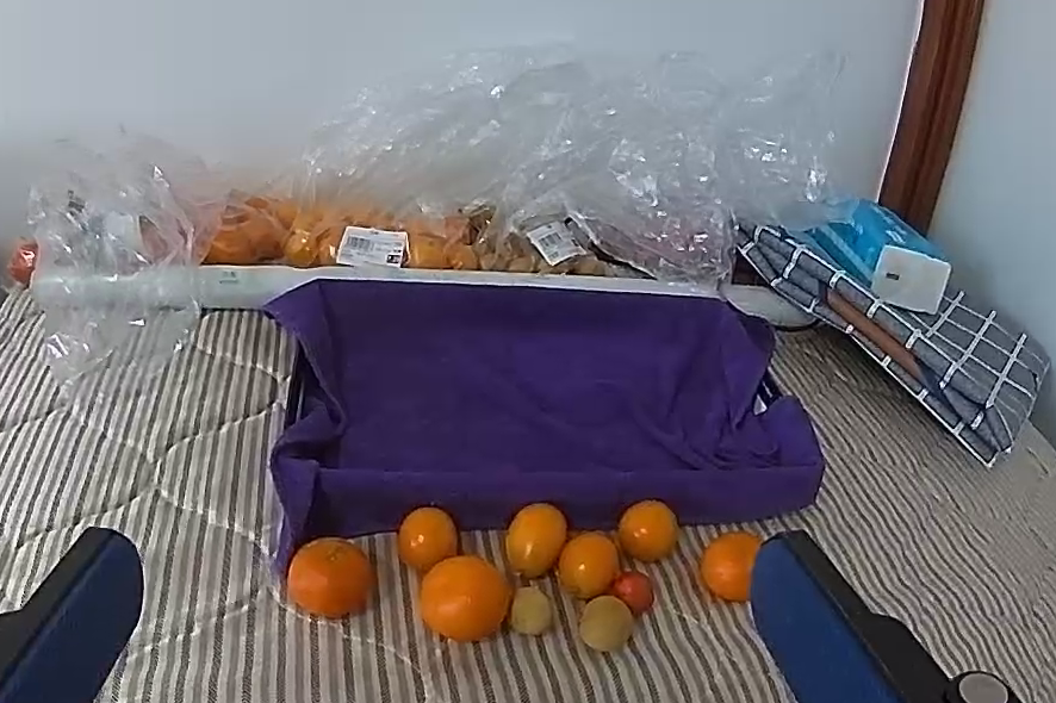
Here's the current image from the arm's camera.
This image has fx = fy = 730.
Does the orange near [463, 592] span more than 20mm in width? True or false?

True

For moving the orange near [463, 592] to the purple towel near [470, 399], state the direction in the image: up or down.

Up

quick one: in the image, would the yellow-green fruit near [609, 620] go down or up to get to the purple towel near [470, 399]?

Up

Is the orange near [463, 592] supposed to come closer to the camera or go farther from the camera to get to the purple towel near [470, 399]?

Farther

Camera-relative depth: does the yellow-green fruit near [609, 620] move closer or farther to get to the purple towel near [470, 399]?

Farther

